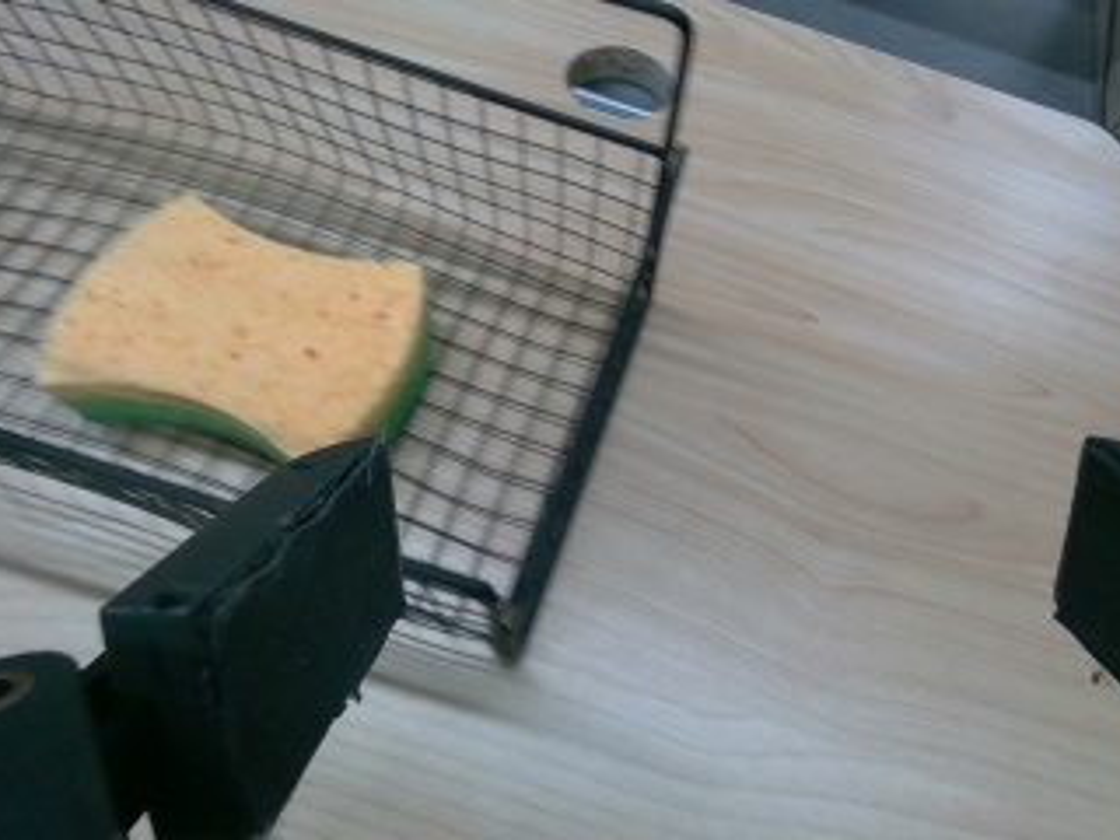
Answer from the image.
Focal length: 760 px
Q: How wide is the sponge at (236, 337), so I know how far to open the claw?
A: 65 mm
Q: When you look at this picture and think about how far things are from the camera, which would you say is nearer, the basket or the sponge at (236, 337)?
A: The sponge
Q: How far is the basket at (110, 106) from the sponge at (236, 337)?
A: 150 mm
